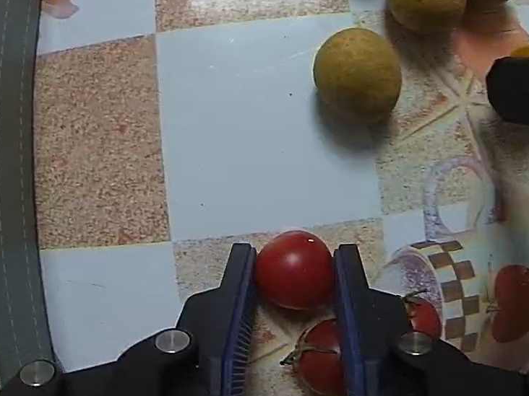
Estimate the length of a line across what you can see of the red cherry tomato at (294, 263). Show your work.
True span ~ 2.2 cm
Opposite edges: (294, 229), (294, 311)
Apparent span = 311 - 229 = 82 px
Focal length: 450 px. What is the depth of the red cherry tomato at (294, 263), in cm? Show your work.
Distance = focal length * true span / apparent span = 450 * 2.2 / 82 = 12.1 cm
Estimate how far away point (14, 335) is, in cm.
9.6
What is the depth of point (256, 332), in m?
0.125
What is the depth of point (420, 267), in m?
0.130
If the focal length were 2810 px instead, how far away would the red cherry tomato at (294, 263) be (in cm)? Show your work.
Distance = focal length * true span / apparent span = 2810 * 2.2 / 82 = 75.4 cm
